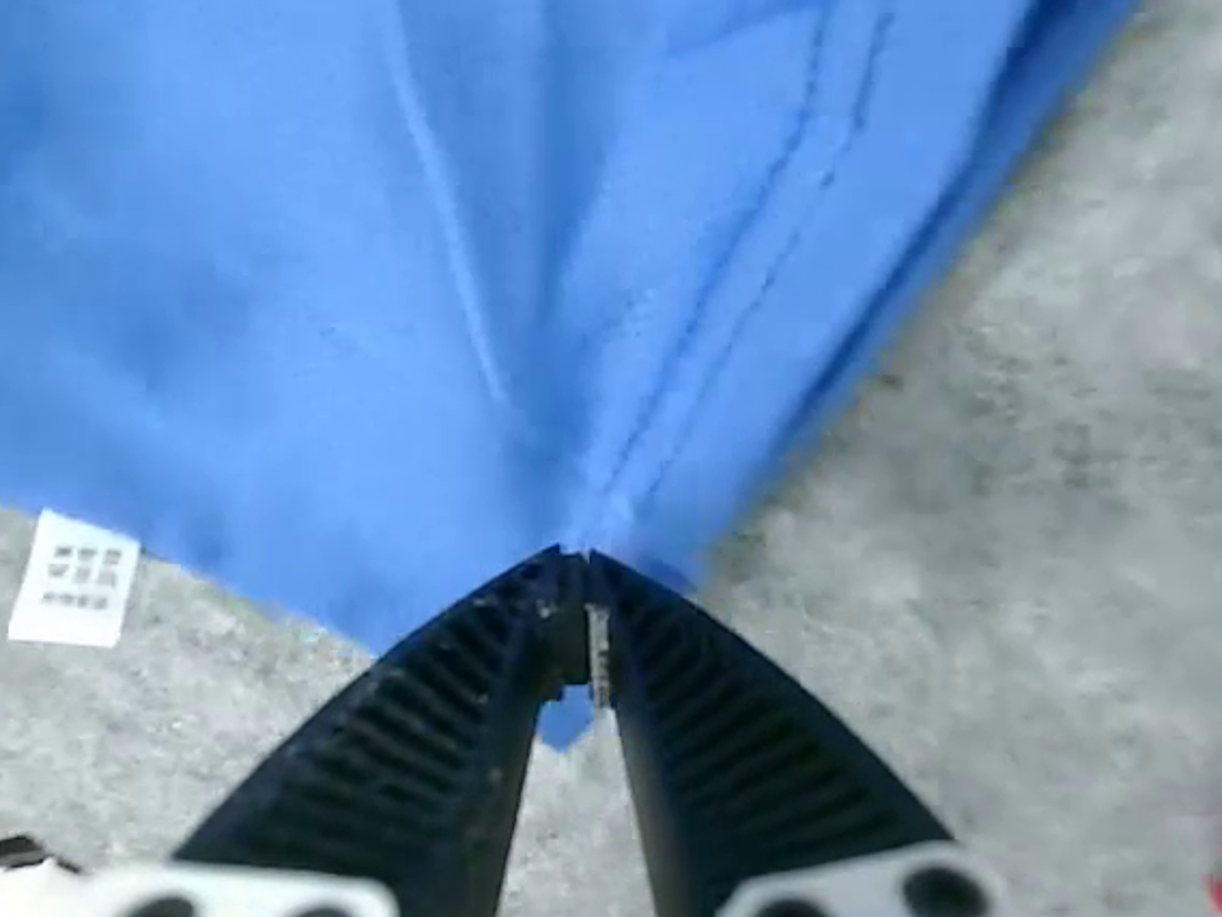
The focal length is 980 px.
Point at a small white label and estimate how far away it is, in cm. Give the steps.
Location: (72, 577)
Endpoints: (24, 574), (126, 602)
Apparent span = sqrt((126 - 24)^2 + (602 - 574)^2) = 106 px
True span ≈ 2.0 cm
Depth = focal length * true span / apparent span = 980 * 2.0 / 106 = 18.5 cm
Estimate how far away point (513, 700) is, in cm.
10.6
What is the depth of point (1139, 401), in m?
0.139
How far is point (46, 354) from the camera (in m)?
0.161
